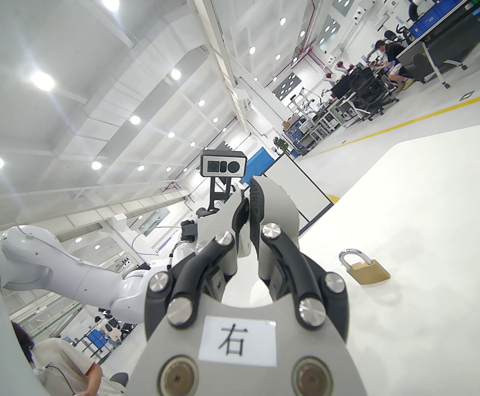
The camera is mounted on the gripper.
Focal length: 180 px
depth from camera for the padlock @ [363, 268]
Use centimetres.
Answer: Maybe 23.8 cm.
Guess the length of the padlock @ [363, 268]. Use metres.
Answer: 0.063 m end to end.
